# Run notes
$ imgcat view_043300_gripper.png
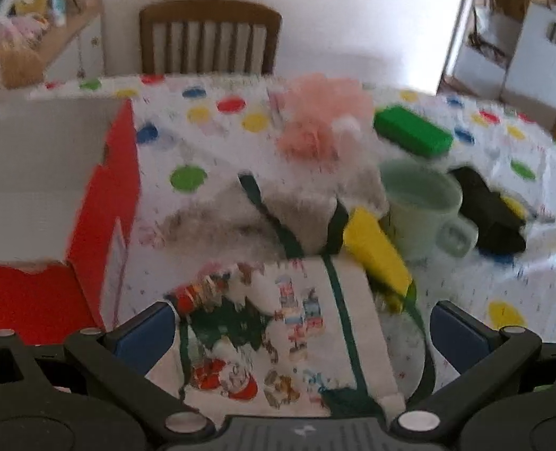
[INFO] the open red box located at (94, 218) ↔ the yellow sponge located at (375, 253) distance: 20.9 cm
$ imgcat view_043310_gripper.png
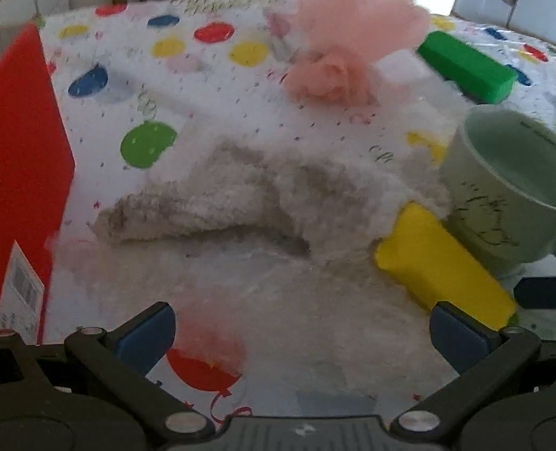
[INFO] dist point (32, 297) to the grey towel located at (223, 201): 11.1 cm
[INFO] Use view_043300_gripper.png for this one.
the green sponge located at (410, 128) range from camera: 52.5 cm
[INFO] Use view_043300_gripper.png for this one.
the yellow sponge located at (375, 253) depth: 30.4 cm
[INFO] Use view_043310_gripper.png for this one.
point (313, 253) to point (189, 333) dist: 7.3 cm
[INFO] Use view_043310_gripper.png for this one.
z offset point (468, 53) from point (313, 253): 16.5 cm
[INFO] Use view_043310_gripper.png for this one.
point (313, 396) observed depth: 16.7 cm
